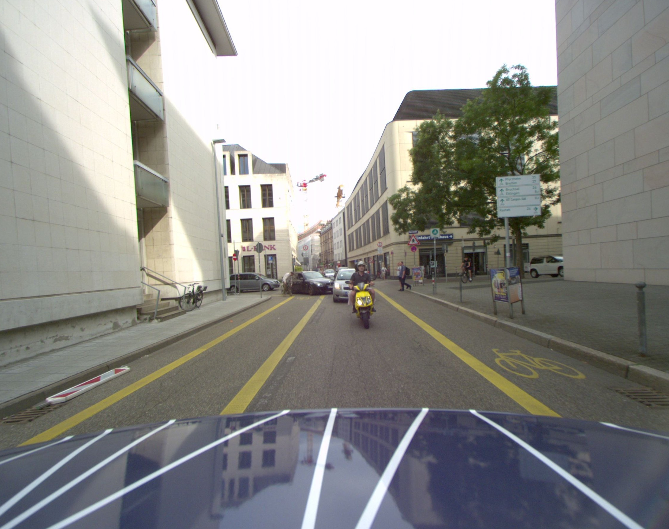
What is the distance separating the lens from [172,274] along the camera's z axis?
10.5m

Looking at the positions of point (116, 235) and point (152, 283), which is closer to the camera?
point (116, 235)

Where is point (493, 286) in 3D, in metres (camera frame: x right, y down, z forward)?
(4.17, 0.60, 7.07)

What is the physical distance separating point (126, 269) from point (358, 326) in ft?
22.5

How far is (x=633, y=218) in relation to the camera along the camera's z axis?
10.2 m

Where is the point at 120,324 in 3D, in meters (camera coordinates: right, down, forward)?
(-6.02, 1.69, 7.49)

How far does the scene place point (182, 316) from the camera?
32.0ft

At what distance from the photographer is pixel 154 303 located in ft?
31.5

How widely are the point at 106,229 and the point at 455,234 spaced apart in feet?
101

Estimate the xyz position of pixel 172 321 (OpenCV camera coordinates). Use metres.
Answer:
(-5.52, 1.94, 9.07)

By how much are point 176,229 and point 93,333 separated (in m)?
4.99

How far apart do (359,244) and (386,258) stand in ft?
74.0

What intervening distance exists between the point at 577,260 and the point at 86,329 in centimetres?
1857

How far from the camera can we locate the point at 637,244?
10.1m

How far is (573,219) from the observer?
12.9 meters

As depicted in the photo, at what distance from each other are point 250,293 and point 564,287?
1974 centimetres

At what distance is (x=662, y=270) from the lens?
933 cm

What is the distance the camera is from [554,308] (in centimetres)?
779

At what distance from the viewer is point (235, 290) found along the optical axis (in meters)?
22.0

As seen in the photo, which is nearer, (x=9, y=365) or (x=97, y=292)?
(x=9, y=365)

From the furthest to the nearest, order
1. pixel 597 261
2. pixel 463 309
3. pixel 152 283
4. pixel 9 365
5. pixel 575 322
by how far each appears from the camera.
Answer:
1. pixel 597 261
2. pixel 152 283
3. pixel 463 309
4. pixel 575 322
5. pixel 9 365

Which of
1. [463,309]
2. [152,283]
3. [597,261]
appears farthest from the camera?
[597,261]

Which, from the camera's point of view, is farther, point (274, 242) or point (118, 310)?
point (274, 242)
